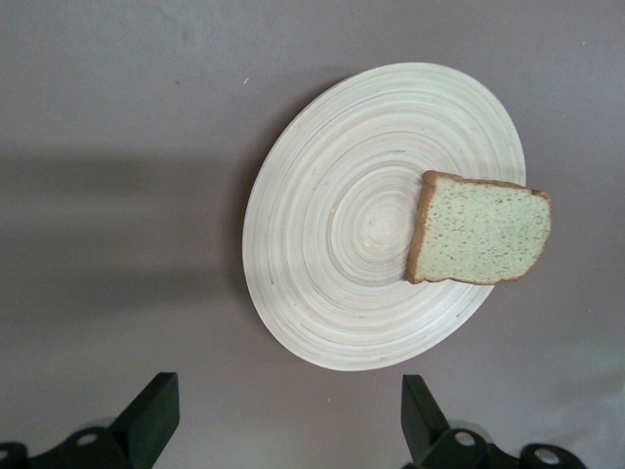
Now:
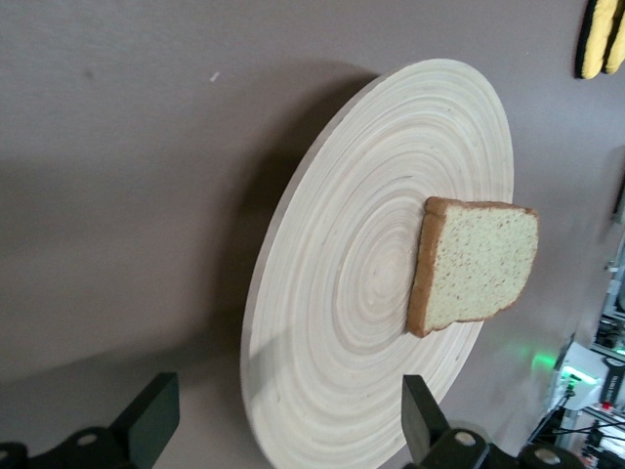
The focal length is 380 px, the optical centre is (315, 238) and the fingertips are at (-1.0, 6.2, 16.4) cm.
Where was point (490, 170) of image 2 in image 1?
[496, 153]
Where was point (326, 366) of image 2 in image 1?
[320, 279]
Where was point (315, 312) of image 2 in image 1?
[310, 236]
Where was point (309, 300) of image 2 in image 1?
[302, 226]
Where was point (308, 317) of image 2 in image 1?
[302, 238]
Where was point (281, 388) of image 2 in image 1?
[276, 279]
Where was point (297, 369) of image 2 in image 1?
[291, 272]
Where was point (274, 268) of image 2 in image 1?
[265, 194]
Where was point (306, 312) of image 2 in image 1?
[299, 233]
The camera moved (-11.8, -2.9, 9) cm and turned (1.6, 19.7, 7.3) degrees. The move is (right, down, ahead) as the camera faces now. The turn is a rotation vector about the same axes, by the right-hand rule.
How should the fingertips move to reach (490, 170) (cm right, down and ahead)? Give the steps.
In image 1: (496, 153)
Lens distortion: small
With the camera's turn undone = (496, 153) rotated by (-1.6, -19.7, -7.3) degrees = (343, 159)
Disparity in x = 343 - 490 = -147 px
Pixels from centre = 343 - 315 = 28 px
Depth = (focal length × move right - pixels from centre × move ahead) / disparity = (380 × (-11.8) - 28 × 9) / (-147) = (-4484 - 252) / (-147) = -4736 / (-147) = 32.2 cm
Right of the camera ≈ 15.0 cm
Down from the camera ≈ -5.8 cm
From the fingertips = (right, down, depth) - fingertips = (15.0, -5.8, 32.2) - (-1.0, 6.2, 16.4) = (16.0, -12.0, 15.8) cm
Would the fingertips close on that exact spot? no
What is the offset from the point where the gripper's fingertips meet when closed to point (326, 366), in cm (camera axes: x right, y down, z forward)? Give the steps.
In image 1: (320, 279)
Lens distortion: small
With the camera's turn undone = (320, 279) rotated by (-1.6, -19.7, -7.3) degrees = (191, 300)
Disparity in x = 191 - 326 = -135 px
Pixels from centre = 191 - 315 = -124 px
Depth = (focal length × move right - pixels from centre × move ahead) / disparity = (380 × (-11.8) - (-124) × 9) / (-135) = (-4484 - (-1116)) / (-135) = -3368 / (-135) = 24.9 cm
Right of the camera = (x - centre x) × depth / focal length = (326 - 315) × 24.9 / 380 = 0.7 cm
Down from the camera = (y - centre y) × depth / focal length = (366 - 238) × 24.9 / 380 = 8.4 cm
From the fingertips = (right, down, depth) - fingertips = (0.7, 8.4, 24.9) - (-1.0, 6.2, 16.4) = (1.7, 2.2, 8.5) cm
Would the fingertips close on that exact spot? no
